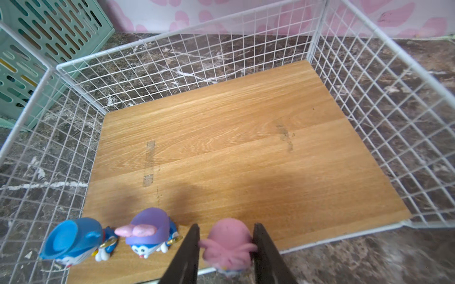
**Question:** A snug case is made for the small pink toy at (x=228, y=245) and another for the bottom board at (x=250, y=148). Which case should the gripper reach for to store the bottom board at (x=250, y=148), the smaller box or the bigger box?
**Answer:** The bigger box

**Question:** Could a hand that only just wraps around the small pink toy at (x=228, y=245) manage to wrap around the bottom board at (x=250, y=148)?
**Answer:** No

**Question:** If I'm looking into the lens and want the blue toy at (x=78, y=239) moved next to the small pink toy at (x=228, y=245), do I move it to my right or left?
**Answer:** Left

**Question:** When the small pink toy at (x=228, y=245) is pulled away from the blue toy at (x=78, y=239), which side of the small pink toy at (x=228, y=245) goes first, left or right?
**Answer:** Right

